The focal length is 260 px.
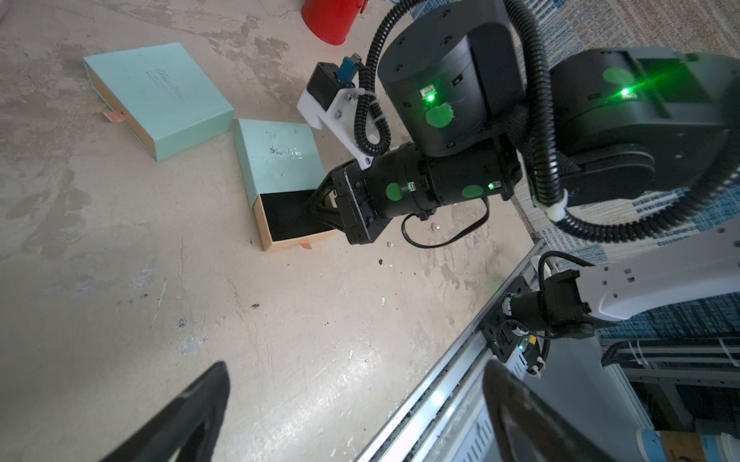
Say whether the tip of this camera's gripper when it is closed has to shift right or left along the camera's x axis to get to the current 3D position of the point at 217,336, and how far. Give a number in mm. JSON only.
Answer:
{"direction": "left", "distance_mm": 127}

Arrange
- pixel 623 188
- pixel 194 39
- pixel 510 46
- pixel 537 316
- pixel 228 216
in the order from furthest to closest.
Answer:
1. pixel 537 316
2. pixel 194 39
3. pixel 228 216
4. pixel 623 188
5. pixel 510 46

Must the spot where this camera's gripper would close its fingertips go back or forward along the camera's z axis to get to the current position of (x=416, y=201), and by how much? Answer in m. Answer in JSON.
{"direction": "forward", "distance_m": 0.118}

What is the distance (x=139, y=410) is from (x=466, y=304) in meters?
0.422

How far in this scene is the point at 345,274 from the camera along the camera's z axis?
12.91 inches

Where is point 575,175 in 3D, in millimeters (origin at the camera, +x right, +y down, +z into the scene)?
(120, -25, 142)

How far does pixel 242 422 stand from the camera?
0.224 meters

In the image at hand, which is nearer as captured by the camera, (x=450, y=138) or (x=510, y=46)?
(x=510, y=46)

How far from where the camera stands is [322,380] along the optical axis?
27.1 centimetres

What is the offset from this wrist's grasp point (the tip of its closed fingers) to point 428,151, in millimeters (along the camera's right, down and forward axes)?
(46, -94, 73)

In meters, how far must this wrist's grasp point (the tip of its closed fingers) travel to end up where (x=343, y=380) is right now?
0.219

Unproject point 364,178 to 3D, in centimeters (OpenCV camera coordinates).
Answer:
(0.6, -3.8, 23.0)

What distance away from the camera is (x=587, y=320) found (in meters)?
0.371

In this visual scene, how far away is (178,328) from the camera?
0.221 meters

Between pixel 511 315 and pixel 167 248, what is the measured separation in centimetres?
51.9

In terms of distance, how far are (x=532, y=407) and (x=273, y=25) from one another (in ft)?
1.721

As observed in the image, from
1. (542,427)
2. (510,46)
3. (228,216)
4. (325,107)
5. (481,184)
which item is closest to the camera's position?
(542,427)

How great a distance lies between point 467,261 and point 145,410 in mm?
462

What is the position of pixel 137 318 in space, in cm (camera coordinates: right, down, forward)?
(-17.8, 7.2, 20.9)

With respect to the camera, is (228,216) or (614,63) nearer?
(614,63)

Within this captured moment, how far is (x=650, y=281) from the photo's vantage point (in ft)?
1.022

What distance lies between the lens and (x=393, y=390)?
0.312 metres

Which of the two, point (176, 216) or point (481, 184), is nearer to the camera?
point (481, 184)

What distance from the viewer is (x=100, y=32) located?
27.8 centimetres

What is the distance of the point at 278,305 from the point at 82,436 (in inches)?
5.99

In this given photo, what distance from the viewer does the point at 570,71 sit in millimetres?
140

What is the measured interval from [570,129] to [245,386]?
30.0 cm
